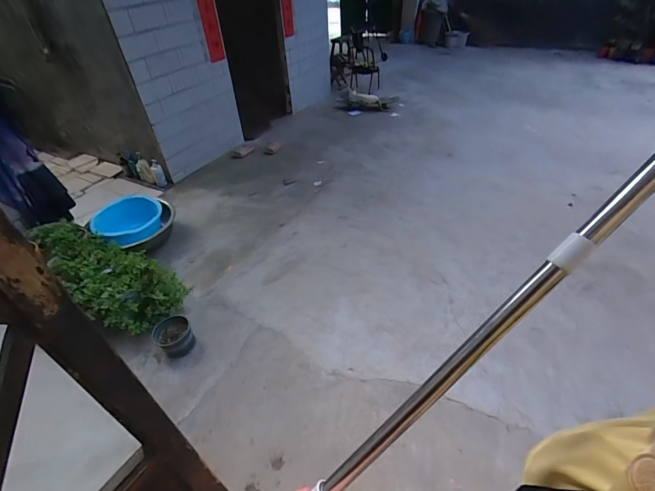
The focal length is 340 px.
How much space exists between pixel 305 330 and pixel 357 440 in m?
0.500

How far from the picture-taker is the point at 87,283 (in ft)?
5.142

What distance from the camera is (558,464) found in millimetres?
341

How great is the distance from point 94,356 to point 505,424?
4.065ft

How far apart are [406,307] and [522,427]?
0.637 meters

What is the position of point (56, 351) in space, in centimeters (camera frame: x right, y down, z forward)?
(-32.6, 12.7, 41.1)

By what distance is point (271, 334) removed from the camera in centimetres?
153.2

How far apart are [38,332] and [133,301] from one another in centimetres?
130.9

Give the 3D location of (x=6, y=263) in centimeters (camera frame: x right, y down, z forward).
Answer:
(-31.6, 1.8, 33.6)

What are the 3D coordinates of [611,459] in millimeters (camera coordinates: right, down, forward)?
(245, 184, 294)

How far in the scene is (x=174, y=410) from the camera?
4.573ft

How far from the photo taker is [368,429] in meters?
1.200

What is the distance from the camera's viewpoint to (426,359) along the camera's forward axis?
1.334 metres

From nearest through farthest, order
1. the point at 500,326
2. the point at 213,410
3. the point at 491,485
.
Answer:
the point at 500,326
the point at 491,485
the point at 213,410

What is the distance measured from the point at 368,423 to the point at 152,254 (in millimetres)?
2032

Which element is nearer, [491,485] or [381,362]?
[491,485]

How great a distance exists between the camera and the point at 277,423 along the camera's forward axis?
120.1cm

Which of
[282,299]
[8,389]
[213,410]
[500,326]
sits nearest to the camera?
[500,326]

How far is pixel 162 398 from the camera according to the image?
56.17 inches

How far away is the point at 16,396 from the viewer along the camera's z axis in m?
0.395

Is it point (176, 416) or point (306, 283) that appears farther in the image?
point (306, 283)

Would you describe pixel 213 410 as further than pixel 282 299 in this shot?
No

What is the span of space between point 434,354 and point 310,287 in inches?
28.37
